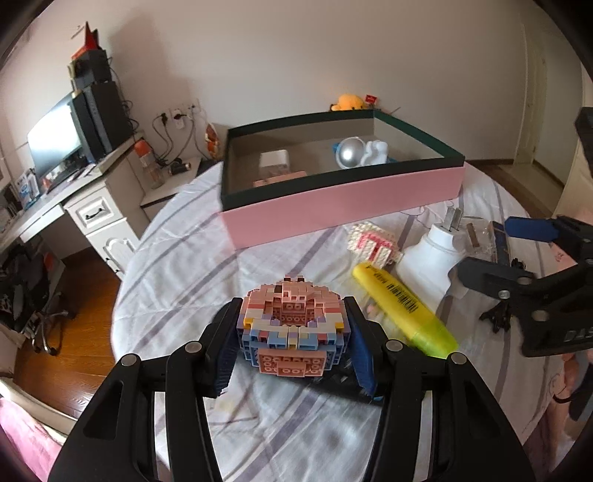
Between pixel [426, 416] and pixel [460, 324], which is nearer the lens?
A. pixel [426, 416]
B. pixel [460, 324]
A. pixel [426, 416]
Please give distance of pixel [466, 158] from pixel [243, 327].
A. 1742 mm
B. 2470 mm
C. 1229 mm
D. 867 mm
B. 2470 mm
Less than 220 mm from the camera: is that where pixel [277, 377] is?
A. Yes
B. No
A. Yes
